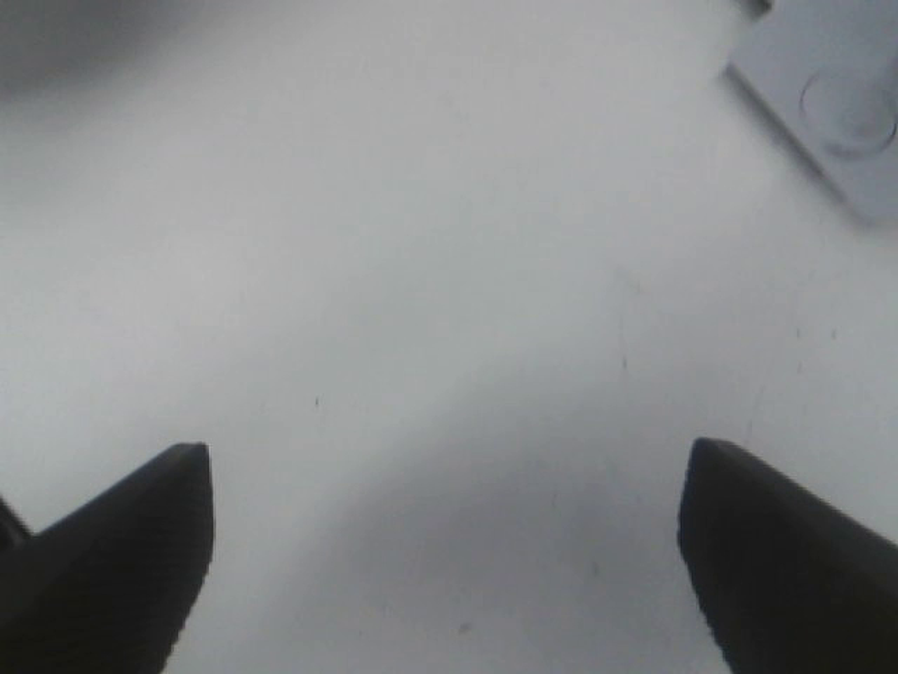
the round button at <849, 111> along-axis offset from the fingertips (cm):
16.4
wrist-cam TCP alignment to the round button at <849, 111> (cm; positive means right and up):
+15.0, +4.7
